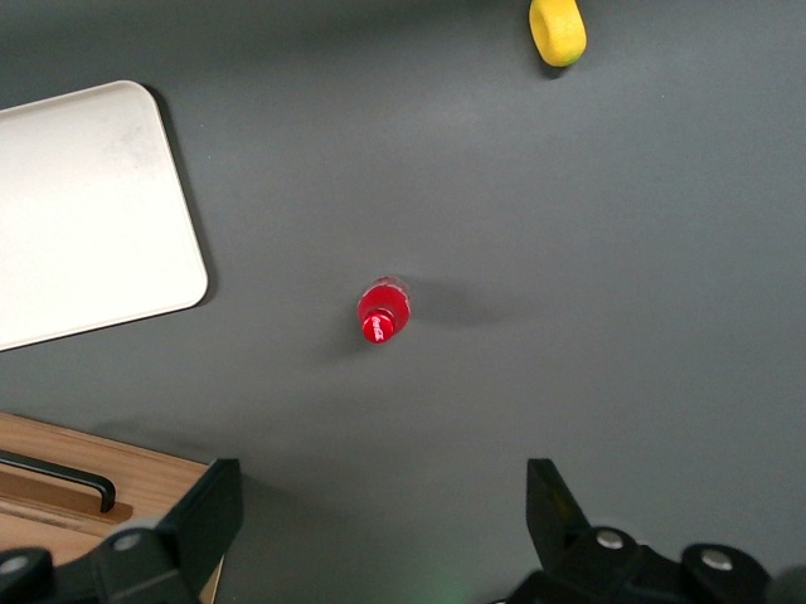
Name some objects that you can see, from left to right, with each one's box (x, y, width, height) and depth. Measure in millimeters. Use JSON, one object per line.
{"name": "white tray", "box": [0, 82, 207, 268], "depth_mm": 587}
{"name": "red bottle", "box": [358, 277, 53, 67], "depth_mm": 445}
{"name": "yellow lemon", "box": [529, 0, 58, 67], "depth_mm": 518}

